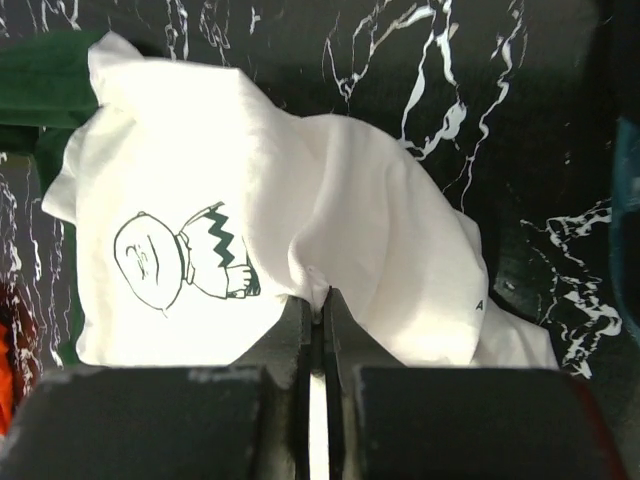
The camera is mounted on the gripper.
- How much distance lies between the cream cloth near (340,191) and the spot at pixel (453,45), point to point? Tell me briefly.
- It's about 11.8cm.
- Say how far the spot at pixel (104,205) is from the spot at pixel (192,345). Tell me briefly.
- Roughly 15.7cm in a straight line.
- How far is the spot at pixel (104,288) away from the spot at pixel (140,236)? Tell me briefly.
- Looks like 8.0cm.
- So how much further back is the spot at pixel (235,350) than the cream cloth near (340,191), then? Tell me briefly.
- Estimated 16.1cm.
- Give me the depth of the spot at pixel (104,288). Tell me briefly.
- 39.8cm.
